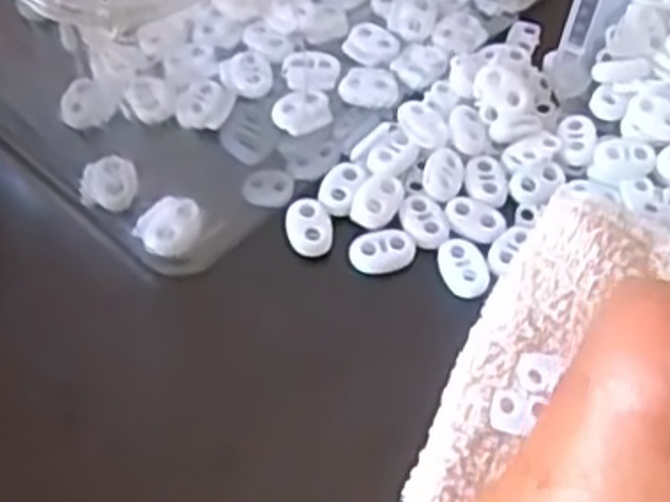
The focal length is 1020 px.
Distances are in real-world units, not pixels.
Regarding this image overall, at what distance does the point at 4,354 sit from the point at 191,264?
0.07 meters

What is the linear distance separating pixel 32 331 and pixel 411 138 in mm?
147

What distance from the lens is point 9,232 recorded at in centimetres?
36.0

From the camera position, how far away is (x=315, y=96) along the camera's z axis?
15.04 inches

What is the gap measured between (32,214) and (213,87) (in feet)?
0.27

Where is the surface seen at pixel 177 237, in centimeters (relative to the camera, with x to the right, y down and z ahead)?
(-5.3, -0.5, 34.8)

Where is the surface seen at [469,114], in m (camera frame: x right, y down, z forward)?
(0.050, -0.051, 0.376)

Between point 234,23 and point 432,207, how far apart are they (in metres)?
0.12

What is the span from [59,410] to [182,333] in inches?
1.79

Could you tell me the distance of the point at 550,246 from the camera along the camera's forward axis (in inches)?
12.83

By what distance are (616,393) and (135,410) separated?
18.5 cm

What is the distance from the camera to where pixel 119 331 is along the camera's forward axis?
0.34 m

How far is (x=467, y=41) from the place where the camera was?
1.321ft

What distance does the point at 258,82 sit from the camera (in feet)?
1.28

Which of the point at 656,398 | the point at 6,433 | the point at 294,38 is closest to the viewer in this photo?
the point at 656,398

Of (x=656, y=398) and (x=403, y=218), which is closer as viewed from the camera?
(x=656, y=398)

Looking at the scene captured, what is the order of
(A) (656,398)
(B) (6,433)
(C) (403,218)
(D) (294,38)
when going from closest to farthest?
(A) (656,398) → (B) (6,433) → (C) (403,218) → (D) (294,38)

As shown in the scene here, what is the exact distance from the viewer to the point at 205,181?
362 millimetres

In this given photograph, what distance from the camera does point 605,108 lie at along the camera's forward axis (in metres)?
0.38

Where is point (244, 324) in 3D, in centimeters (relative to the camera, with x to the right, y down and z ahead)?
(-3.0, 2.4, 34.1)

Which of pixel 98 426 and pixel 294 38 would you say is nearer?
pixel 98 426

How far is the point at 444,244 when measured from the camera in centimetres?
35.0

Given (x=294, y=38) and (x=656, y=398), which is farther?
(x=294, y=38)
